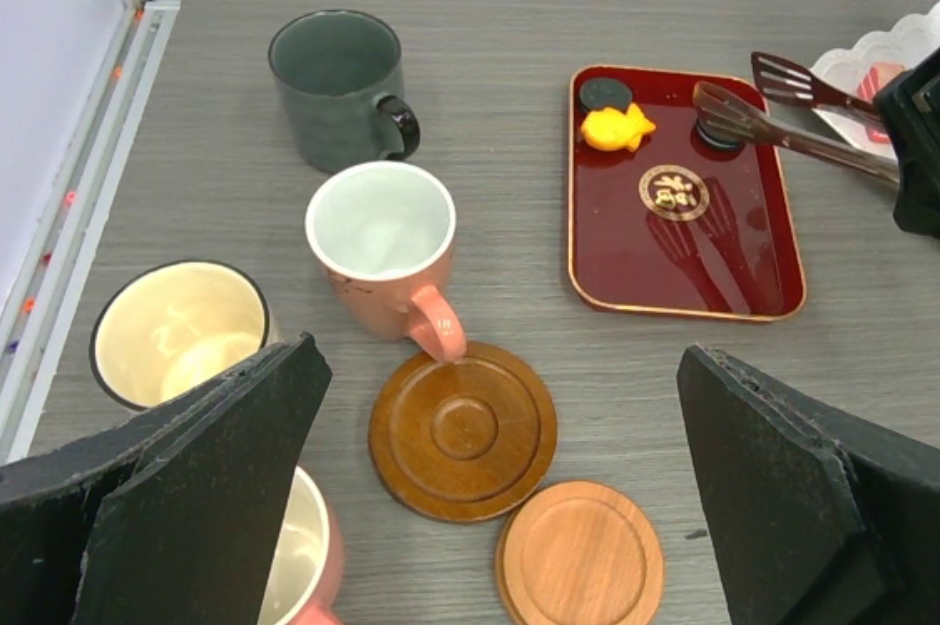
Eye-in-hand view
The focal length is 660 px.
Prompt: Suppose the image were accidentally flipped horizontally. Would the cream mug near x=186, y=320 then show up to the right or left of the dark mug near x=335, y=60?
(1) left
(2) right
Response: (2) right

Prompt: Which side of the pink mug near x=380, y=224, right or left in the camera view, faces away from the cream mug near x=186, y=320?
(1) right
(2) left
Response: (1) right

